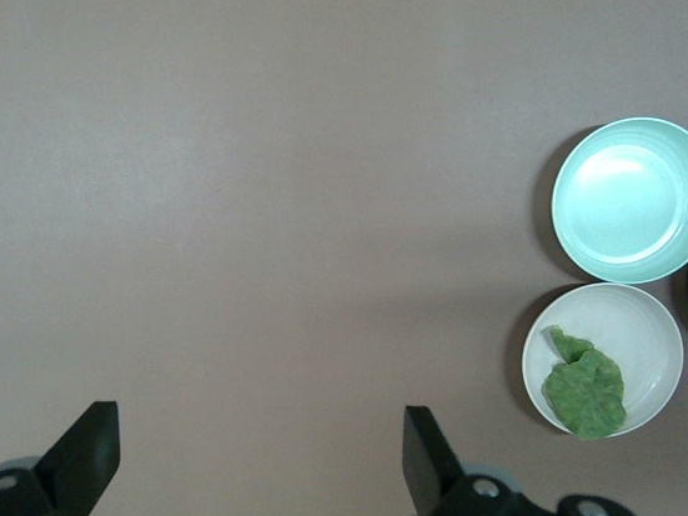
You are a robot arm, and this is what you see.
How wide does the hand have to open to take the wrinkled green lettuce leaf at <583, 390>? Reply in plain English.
The width across the wrinkled green lettuce leaf at <583, 390> works out to 3.8 inches.
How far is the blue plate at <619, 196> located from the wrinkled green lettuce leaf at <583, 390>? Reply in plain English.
The actual distance between the blue plate at <619, 196> and the wrinkled green lettuce leaf at <583, 390> is close to 9.6 inches.
